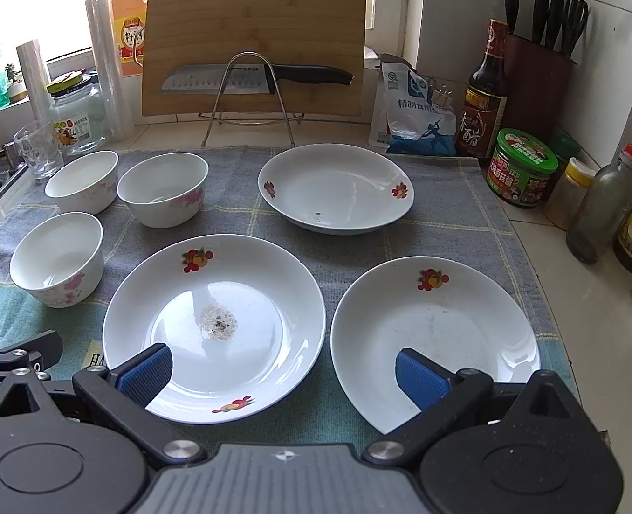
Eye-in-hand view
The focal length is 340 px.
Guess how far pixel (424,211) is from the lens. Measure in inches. Depth: 16.4 inches.
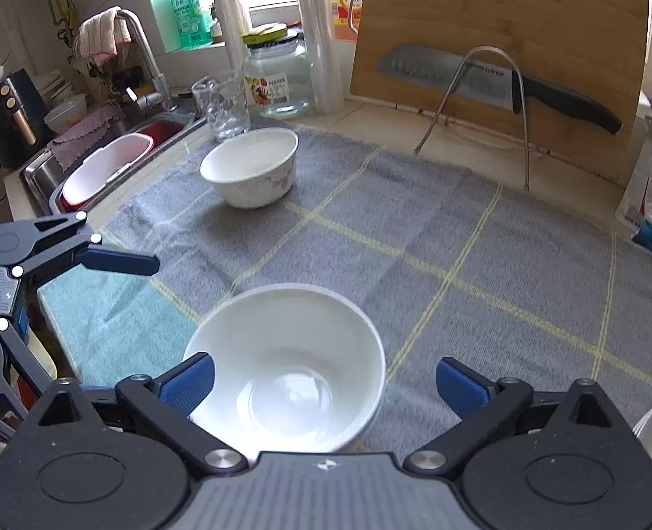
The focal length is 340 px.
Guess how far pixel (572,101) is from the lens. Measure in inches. Depth: 10.0 inches.
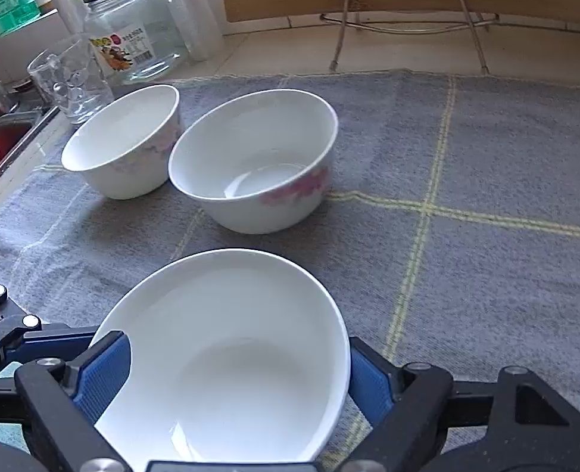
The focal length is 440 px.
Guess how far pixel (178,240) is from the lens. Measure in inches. Depth: 11.3 inches.
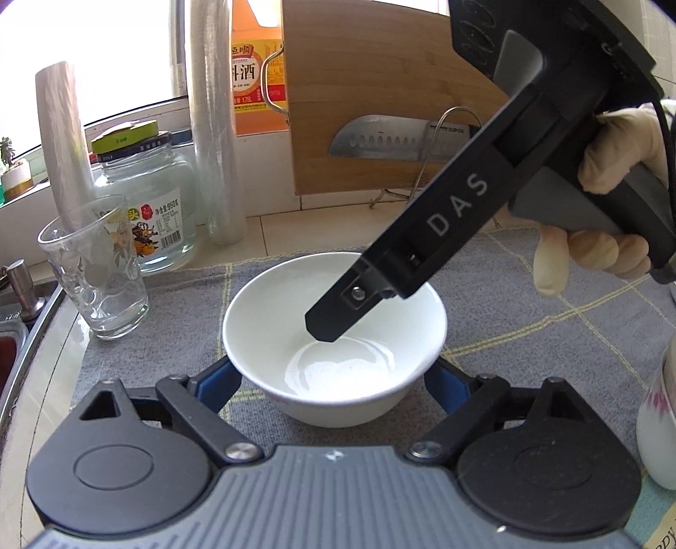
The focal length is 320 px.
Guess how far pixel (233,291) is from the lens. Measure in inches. Depth: 10.7 inches.
